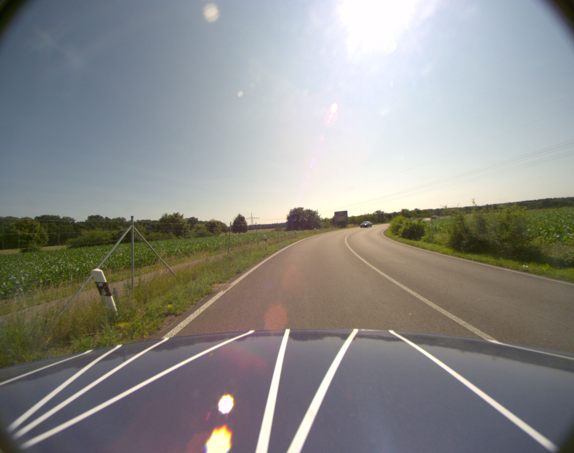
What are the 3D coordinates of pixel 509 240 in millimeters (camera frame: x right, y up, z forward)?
(9010, -499, 8219)

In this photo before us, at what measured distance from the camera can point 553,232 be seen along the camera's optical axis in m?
10.9

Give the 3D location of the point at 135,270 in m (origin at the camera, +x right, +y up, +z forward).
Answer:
(-9.26, -2.55, 12.24)

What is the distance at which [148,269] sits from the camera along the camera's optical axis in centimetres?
1197

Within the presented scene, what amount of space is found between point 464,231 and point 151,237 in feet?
171

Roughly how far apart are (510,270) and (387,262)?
3.79 meters

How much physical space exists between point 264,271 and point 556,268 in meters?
9.80

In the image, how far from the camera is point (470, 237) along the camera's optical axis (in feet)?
34.6

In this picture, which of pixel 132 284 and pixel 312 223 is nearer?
pixel 132 284

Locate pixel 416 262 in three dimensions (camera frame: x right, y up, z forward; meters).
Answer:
(5.57, -1.44, 8.73)

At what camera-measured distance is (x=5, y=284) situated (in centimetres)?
776

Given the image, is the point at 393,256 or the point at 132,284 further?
the point at 393,256

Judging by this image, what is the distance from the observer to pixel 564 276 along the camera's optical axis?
5978 mm

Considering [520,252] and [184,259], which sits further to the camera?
[184,259]

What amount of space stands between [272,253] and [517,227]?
11.0m

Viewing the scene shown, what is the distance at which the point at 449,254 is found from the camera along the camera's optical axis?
10309 millimetres

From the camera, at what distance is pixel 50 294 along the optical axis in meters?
8.29

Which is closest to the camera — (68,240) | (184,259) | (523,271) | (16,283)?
(523,271)

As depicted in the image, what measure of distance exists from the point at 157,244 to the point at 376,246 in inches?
1224

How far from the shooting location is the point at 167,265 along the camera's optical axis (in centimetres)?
1351

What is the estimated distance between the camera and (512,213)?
8.23m

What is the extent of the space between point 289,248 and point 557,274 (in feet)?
37.8

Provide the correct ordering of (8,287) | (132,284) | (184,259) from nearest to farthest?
(132,284) < (8,287) < (184,259)
